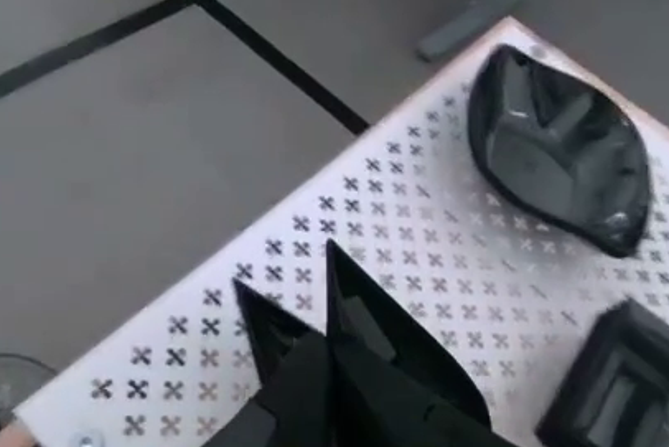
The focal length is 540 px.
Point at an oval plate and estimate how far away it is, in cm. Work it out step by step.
Position in the image: (562, 139)
Opposite edges: (468, 101), (649, 195)
Size in pixels = √((649 - 468)² + (195 - 101)²) = 204 px
Real size ≈ 8.2 cm
Depth = focal length × real size / size in pixels = 540 × 8.2 / 204 = 21.7 cm
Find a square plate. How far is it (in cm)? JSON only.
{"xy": [656, 386], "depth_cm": 17.7}
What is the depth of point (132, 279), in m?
1.207
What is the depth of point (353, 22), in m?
1.804
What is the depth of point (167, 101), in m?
1.470
